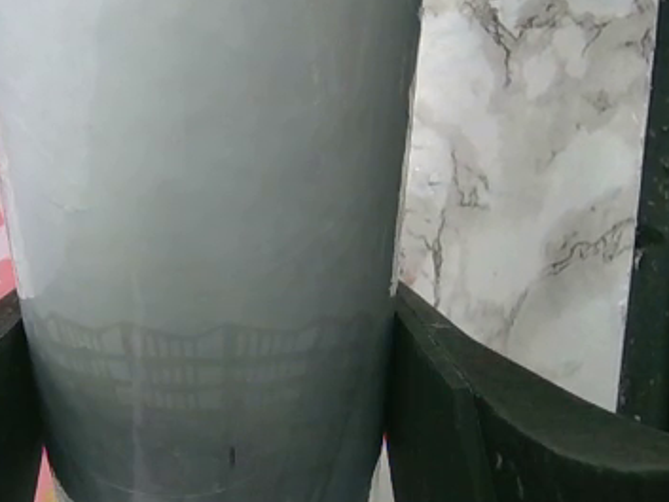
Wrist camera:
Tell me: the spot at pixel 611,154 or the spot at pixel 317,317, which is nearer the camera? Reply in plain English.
The nearer to the camera, of the spot at pixel 611,154 and the spot at pixel 317,317, is the spot at pixel 317,317.
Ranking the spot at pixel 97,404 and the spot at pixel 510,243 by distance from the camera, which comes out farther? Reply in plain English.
Looking at the spot at pixel 97,404 and the spot at pixel 510,243, the one further back is the spot at pixel 510,243.
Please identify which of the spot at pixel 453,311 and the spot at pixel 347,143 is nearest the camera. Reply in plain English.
Weighing the spot at pixel 453,311 against the spot at pixel 347,143 for camera distance, the nearer is the spot at pixel 347,143.
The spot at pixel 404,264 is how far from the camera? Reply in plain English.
Along the camera's viewing axis, the spot at pixel 404,264 is 0.341 m out.
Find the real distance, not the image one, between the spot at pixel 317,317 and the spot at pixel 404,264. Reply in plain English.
The actual distance between the spot at pixel 317,317 and the spot at pixel 404,264 is close to 0.243 m.
